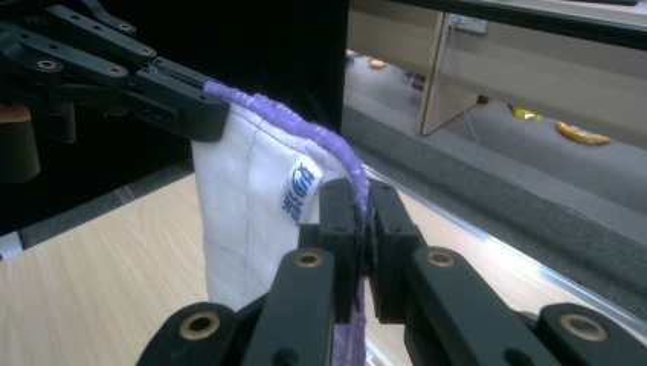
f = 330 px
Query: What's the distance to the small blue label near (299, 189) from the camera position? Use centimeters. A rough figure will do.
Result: 12 cm.
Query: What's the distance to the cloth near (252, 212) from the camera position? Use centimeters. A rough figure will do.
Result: 16 cm.
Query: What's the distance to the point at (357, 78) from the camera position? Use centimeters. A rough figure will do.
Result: 244 cm.
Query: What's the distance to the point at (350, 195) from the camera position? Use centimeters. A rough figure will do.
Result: 10 cm.
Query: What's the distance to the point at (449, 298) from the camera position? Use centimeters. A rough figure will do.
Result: 6 cm.
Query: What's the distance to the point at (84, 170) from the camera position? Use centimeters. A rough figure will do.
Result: 106 cm.
